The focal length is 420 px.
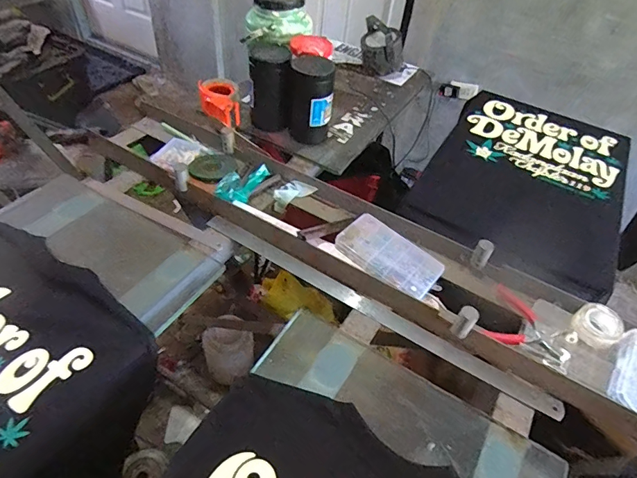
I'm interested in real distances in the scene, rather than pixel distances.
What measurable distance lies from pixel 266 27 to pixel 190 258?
633mm

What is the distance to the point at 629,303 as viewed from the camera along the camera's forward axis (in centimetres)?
198.6

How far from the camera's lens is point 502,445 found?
0.546 meters

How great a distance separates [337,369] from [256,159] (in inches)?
19.48

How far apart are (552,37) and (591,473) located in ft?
5.197

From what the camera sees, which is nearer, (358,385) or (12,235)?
(358,385)

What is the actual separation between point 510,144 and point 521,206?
255mm

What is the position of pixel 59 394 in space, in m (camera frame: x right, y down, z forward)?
(-0.336, 0.202, 0.539)

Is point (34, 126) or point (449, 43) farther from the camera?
point (34, 126)

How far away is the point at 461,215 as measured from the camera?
0.850 m

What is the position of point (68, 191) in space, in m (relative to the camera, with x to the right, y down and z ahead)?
(-0.476, -0.091, 0.792)

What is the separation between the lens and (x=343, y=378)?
0.591m

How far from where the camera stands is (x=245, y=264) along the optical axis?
1804 mm

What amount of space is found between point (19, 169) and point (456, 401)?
83.39 inches

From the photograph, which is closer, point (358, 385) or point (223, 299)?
point (358, 385)

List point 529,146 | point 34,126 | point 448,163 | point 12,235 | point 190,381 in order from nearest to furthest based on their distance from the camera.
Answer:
point 12,235 → point 448,163 → point 529,146 → point 190,381 → point 34,126

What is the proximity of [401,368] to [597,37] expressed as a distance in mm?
1679

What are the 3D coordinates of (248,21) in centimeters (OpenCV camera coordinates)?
(-18.0, -55.9, 107.1)

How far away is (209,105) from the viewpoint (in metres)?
1.016

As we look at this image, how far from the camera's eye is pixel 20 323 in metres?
0.595

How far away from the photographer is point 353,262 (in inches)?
28.26

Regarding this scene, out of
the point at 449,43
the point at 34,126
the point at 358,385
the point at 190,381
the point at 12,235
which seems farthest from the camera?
the point at 34,126

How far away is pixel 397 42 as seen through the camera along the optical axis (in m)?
1.202
